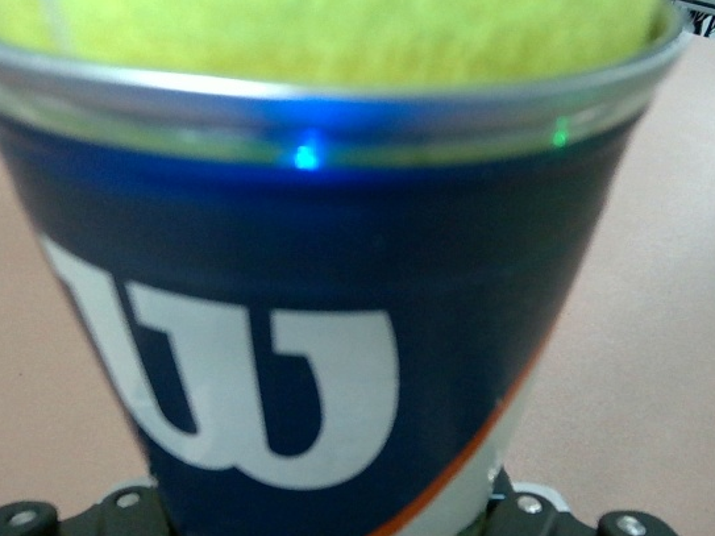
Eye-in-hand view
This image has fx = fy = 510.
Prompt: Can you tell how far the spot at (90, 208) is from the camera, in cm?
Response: 6.2

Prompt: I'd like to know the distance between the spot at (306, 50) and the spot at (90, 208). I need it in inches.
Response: 1.3

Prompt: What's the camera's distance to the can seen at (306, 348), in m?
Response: 0.068

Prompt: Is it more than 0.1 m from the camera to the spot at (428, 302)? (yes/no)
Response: No

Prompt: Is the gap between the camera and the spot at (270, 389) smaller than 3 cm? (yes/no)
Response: No

